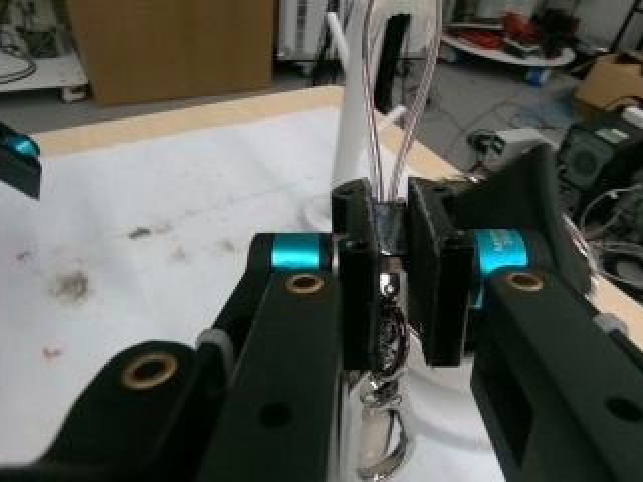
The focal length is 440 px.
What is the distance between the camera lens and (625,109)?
1403mm

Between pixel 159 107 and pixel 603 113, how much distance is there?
5.455ft

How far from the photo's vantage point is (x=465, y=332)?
89 millimetres

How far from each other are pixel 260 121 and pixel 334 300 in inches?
19.04

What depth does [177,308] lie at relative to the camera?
31.5 centimetres

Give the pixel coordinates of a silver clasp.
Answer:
(380, 430)

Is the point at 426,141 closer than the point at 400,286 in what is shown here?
No

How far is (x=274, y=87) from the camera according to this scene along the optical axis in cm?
205.8

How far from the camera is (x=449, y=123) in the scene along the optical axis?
203.9 cm

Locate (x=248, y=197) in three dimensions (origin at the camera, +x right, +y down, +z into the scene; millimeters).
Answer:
(-68, -40, 415)

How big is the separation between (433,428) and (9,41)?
7.559 feet

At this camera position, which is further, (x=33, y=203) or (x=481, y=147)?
(x=481, y=147)

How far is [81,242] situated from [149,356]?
0.335 m

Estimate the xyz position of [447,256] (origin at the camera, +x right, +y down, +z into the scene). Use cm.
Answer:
(2.4, 0.3, 8.3)

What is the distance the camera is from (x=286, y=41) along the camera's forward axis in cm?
202.3

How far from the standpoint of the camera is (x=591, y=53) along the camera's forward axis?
2.615 m

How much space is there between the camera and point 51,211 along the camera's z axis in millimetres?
377

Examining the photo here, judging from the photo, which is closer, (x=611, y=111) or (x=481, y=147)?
(x=611, y=111)
